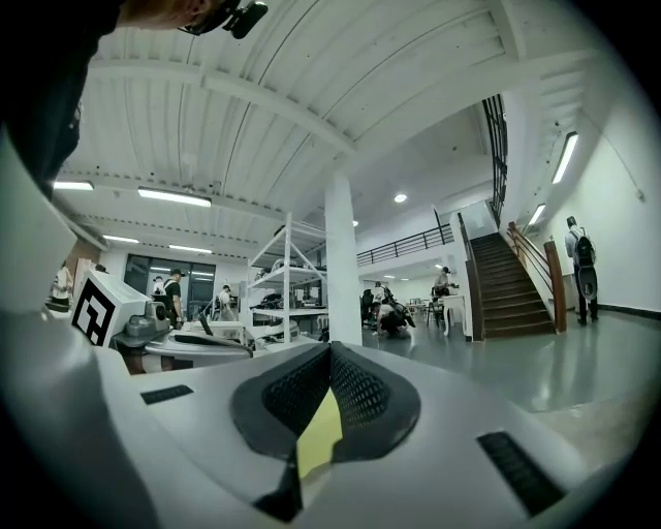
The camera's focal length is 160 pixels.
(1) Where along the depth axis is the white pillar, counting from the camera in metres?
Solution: 1.57 m
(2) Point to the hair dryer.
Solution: not in this picture
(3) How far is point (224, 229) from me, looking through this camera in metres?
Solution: 3.54 m
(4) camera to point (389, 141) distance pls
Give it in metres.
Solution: 1.33 m
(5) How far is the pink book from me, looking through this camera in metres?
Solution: no pink book in view
